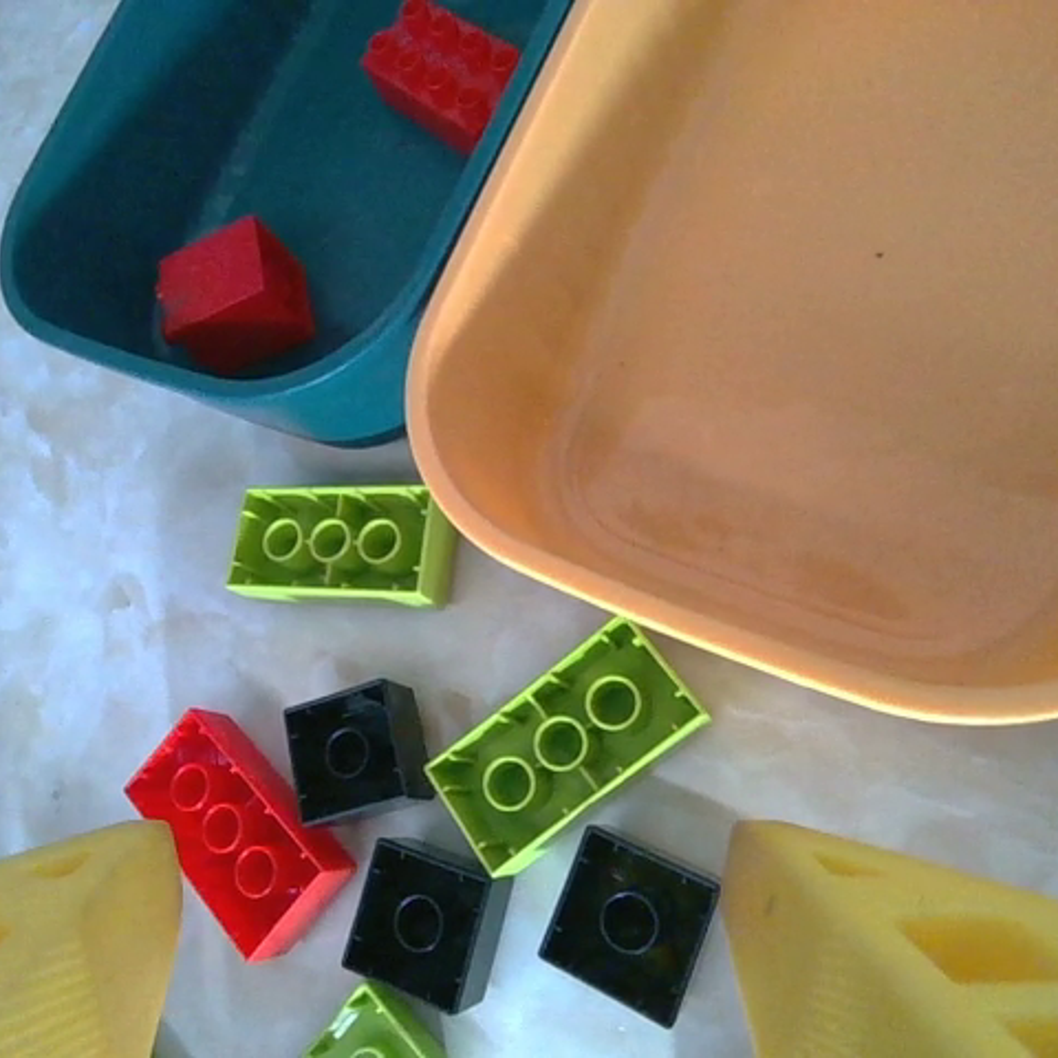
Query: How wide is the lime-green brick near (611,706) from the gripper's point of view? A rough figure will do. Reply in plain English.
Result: That'd be about 3 cm.
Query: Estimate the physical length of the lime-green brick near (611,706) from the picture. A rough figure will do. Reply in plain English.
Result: It's about 6 cm long.
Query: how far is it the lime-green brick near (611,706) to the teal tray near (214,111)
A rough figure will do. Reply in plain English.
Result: About 26 cm, straight-line.
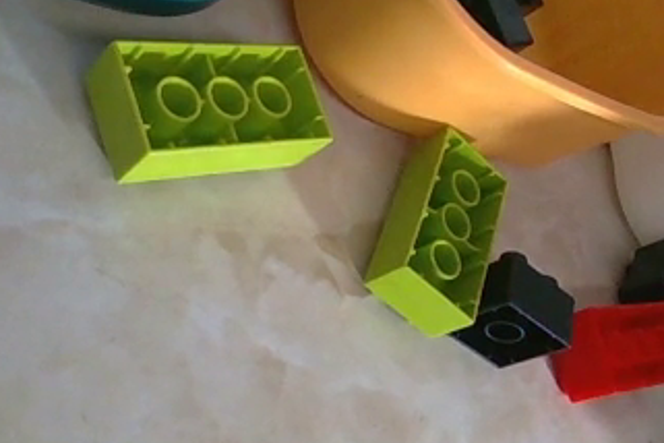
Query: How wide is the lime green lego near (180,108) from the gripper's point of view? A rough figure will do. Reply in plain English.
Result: That'd be about 4 cm.
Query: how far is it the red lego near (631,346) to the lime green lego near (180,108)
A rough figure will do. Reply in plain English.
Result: About 19 cm, straight-line.
